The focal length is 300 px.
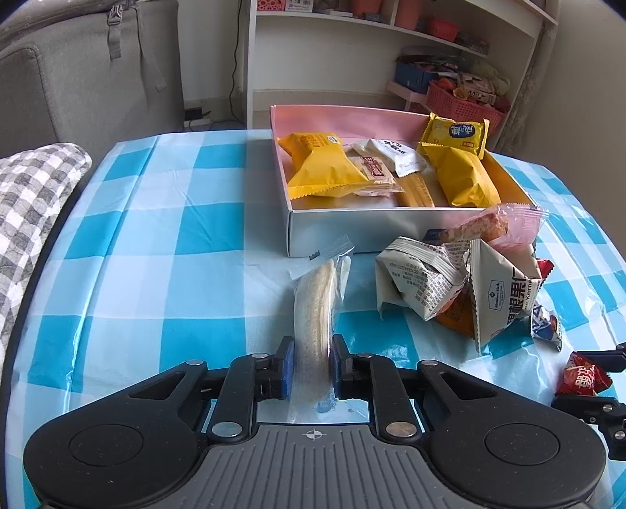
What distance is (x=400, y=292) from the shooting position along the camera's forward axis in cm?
18.5

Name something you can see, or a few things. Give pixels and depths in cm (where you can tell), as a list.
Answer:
- grey checked cushion (28, 203)
- pink box (355, 115): 33.9 cm
- pink basket (460, 104): 85.6 cm

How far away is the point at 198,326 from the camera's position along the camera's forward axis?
6.96 inches

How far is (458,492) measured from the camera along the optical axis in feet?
0.119

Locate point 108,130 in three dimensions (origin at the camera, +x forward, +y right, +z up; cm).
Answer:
(38.0, -34.1, 21.3)

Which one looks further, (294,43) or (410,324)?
(294,43)

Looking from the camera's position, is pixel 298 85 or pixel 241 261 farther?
pixel 298 85

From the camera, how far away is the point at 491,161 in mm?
296

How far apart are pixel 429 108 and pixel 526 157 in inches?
18.11

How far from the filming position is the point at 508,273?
160 millimetres

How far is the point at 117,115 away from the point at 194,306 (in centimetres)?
44.8

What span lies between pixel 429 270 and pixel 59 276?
0.917ft

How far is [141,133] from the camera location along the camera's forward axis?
0.539m

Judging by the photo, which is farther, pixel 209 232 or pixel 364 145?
pixel 364 145

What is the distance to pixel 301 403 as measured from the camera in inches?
5.10

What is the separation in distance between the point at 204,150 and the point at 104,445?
31.8 centimetres

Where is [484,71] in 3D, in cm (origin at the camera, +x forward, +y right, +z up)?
(85.5, 66.2, 72.5)

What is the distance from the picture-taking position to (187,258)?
0.689ft
